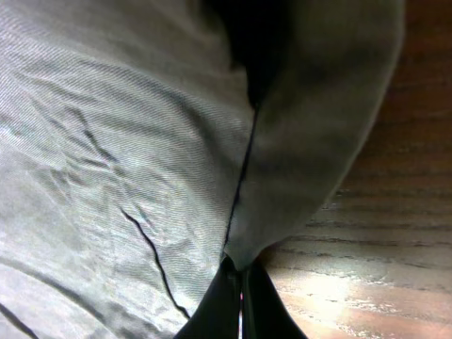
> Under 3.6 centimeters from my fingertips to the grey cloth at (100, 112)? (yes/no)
no
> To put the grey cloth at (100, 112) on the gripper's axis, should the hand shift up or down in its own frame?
up
